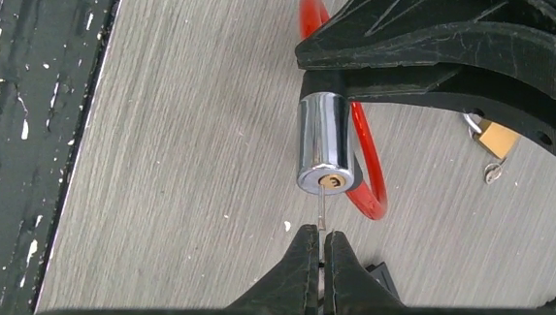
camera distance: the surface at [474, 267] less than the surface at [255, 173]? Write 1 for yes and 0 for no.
0
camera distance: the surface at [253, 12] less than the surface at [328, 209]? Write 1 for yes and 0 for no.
1
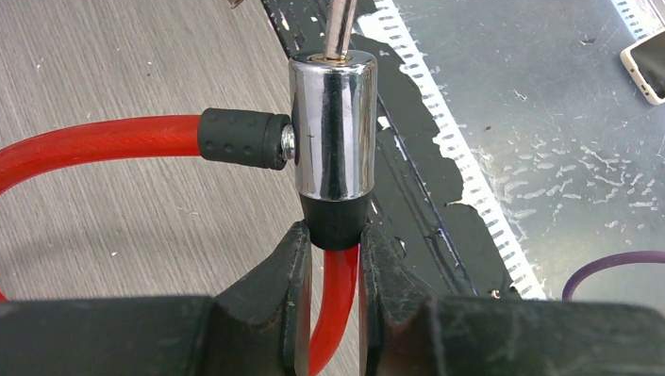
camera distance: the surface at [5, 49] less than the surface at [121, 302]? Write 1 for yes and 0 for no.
0
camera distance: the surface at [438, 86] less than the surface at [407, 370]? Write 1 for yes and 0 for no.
0
